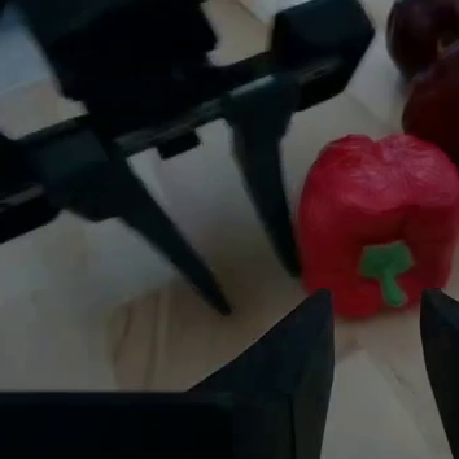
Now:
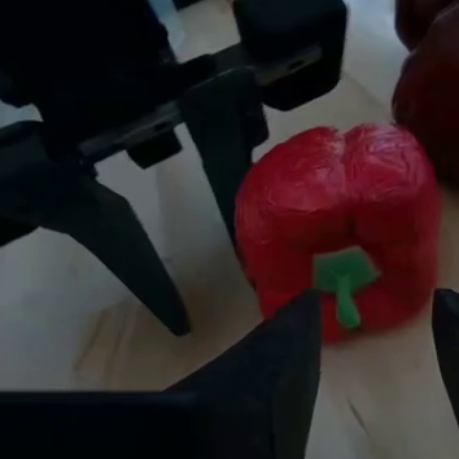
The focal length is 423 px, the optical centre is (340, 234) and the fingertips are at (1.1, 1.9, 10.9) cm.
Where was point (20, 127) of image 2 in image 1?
[75, 123]
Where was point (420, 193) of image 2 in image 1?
out of view
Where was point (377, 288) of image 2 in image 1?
[409, 275]
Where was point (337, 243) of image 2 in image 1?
[387, 237]
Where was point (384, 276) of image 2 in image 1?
[416, 265]
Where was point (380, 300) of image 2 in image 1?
[411, 284]
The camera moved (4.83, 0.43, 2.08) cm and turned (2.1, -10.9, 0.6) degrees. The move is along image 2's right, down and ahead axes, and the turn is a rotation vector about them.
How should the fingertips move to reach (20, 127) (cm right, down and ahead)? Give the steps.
Same point in image 1: (75, 123)
Lens distortion: small
Corrected for the turn = (75, 123) rotated by (-2.1, 10.9, -0.6) degrees = (177, 151)
Shift in x = 177 - 20 = 157 px
Pixels from centre = 177 - 340 = -163 px
Depth = (focal length * move right - pixels from centre * move ahead) / shift = (423 * 4.83 - (-163) * 2.08) / 157 = (2043.09 - (-339.04)) / 157 = 2382.13 / 157 = 15.2 cm
Right of the camera ~ -11.7 cm
Down from the camera ~ -3.9 cm
From the fingertips = (right, down, depth) - fingertips = (-11.7, -3.9, 15.2) - (1.1, 1.9, 10.9) = (-12.8, -5.8, 4.3) cm
Between the fingers? no
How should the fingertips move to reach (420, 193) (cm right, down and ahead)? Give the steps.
Same point in image 1: out of view, so can't triangulate
Depth ~ 12.2 cm
Right of the camera = (x - centre x) * depth / focal length = (420 - 340) * 12.2 / 423 = 2.3 cm
Down from the camera = (y - centre y) * depth / focal length = (193 - 234) * 12.2 / 423 = -1.2 cm
From the fingertips = (right, down, depth) - fingertips = (2.3, -1.2, 12.2) - (1.1, 1.9, 10.9) = (1.2, -3.1, 1.3) cm
Between the fingers? no
